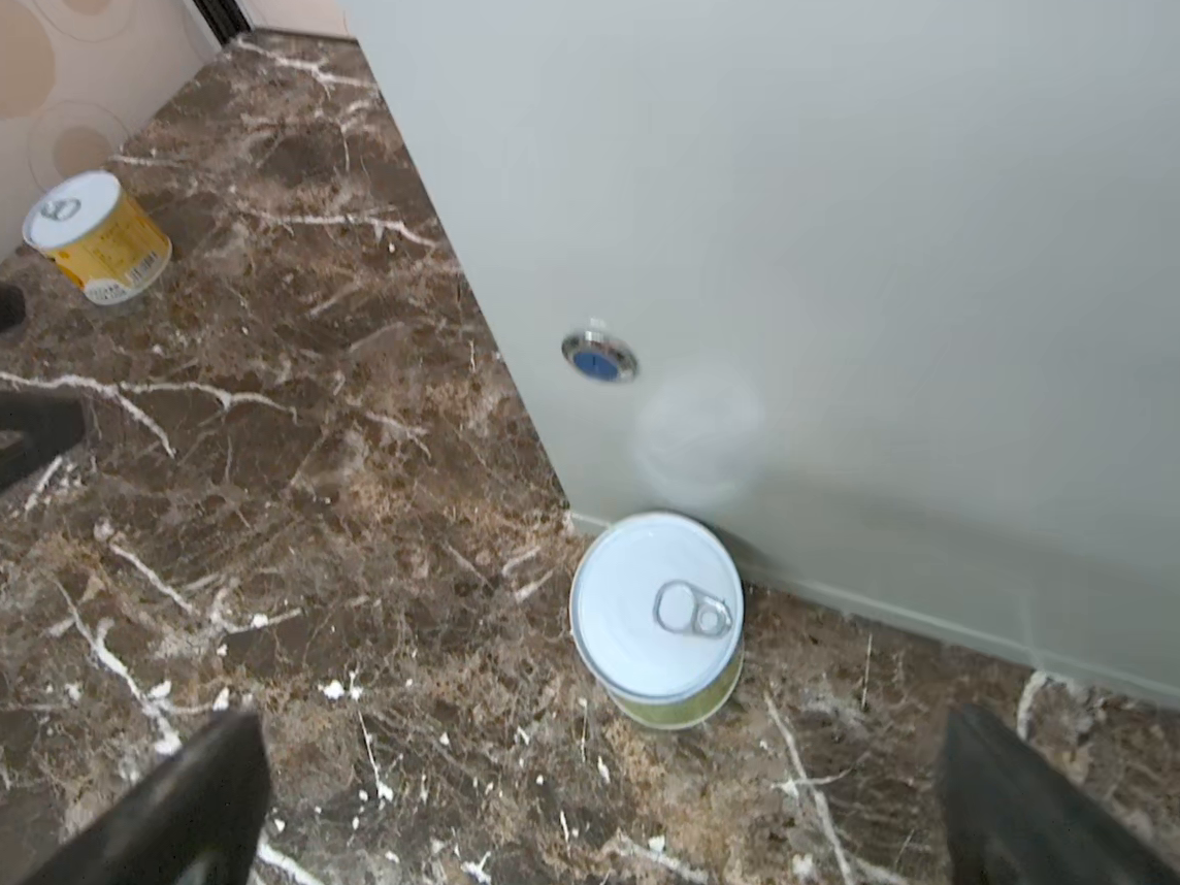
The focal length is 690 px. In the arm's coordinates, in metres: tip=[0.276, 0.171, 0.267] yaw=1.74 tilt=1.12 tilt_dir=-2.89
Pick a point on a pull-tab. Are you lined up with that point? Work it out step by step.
Pull-tab: pixel (693, 612)
Going straight down, the gripper lands at: (698, 857)
Gap right in the image ≈ 0.009 m
Gap up in the image ≈ 0.078 m
Image right, in the arm's axes = (cos(yaw), sin(yaw)) = (cos(1.74), sin(1.74)) = (-0.168, 0.986)
Image up, in the arm's axes = (-sin(yaw), cos(yaw)) = (-0.986, -0.168)
Move = gap right × image right + gap up × image up = 0.009 × (-0.168, 0.986) + 0.078 × (-0.986, -0.168) = (-0.078, -0.004) m
Target = tip + move = (0.276, 0.171) + (-0.078, -0.004) = (0.198, 0.167) m
Distance to move = √((-0.078)² + (-0.004)²) = 0.078 m
Lined up (within 0.02 m)? 0.078 ≥ 0.02, so no
